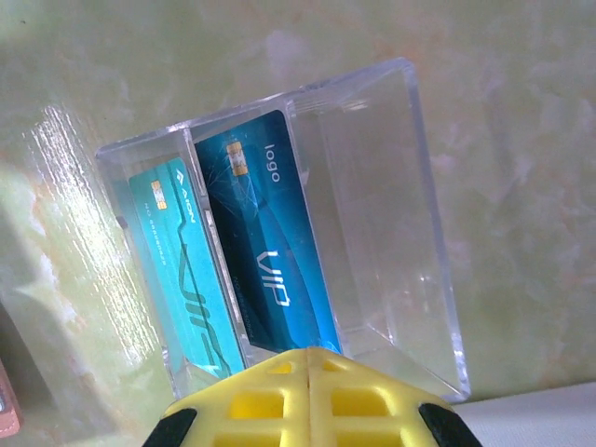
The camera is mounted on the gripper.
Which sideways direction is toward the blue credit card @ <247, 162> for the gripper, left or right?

left

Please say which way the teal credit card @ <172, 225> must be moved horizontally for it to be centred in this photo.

right

